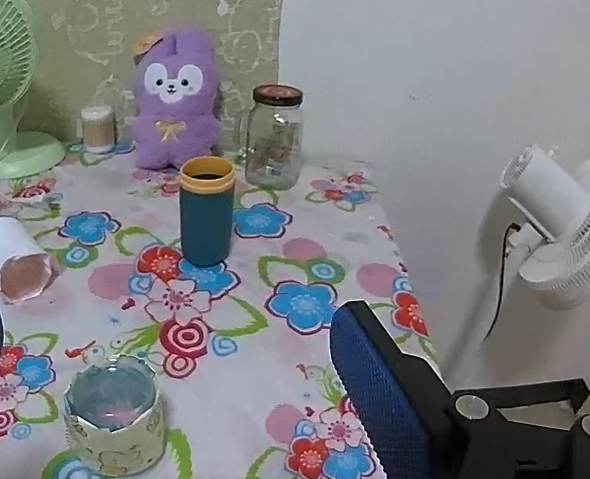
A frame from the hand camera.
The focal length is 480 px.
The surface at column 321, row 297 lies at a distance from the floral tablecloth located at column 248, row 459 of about 21.1 cm.
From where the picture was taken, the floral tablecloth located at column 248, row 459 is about 33.1 cm away.
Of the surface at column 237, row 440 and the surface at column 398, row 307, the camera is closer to the surface at column 237, row 440.
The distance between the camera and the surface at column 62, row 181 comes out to 66.0 cm.
